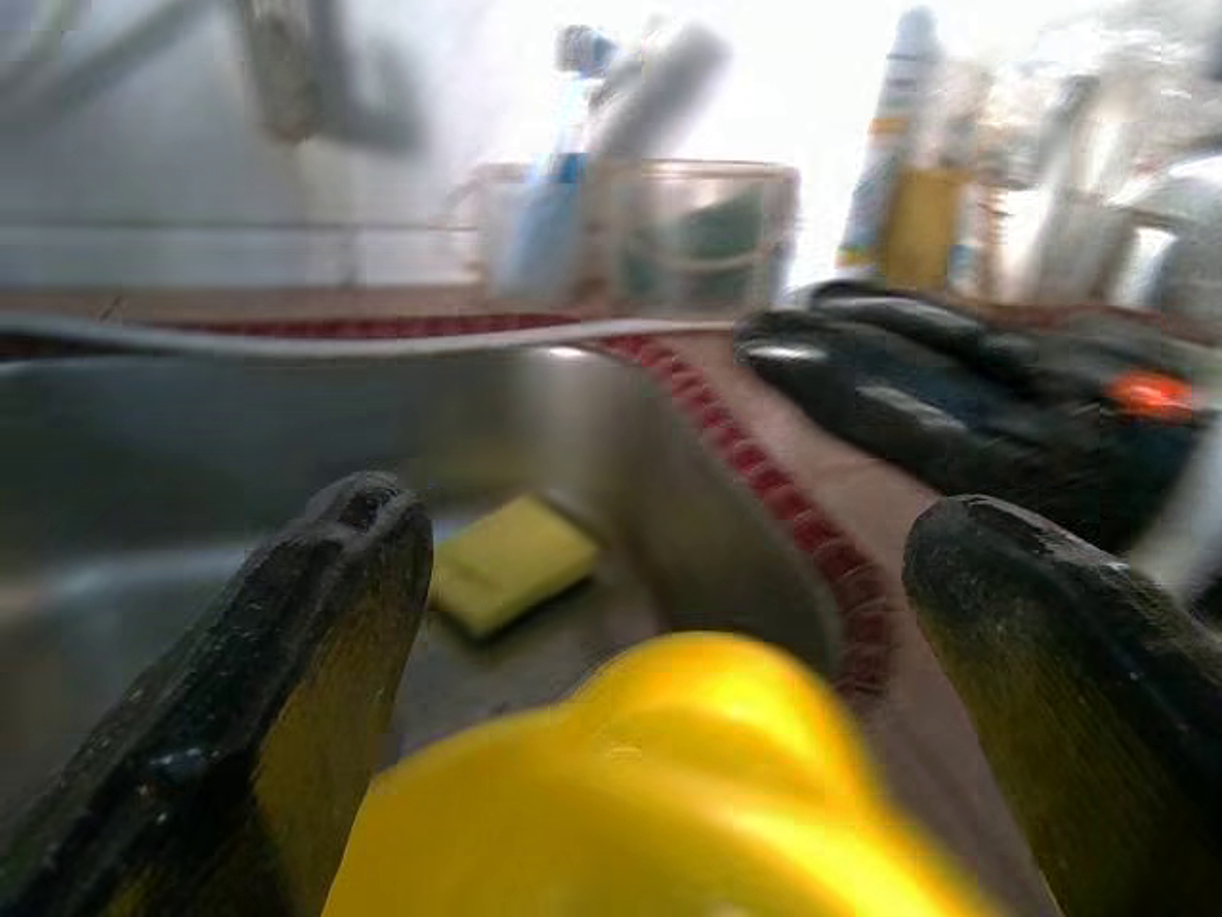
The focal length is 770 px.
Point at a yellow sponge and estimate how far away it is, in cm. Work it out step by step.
Location: (520, 554)
Opposite edges: (438, 604), (569, 526)
Size in the image = √((569 - 438)² + (604 - 526)²) = 152 px
Real size ≈ 9.7 cm
Depth = focal length · real size / size in the image = 770 · 9.7 / 152 = 49.1 cm
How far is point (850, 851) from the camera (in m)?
0.13
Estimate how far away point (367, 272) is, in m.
0.51
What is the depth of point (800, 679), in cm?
15.2
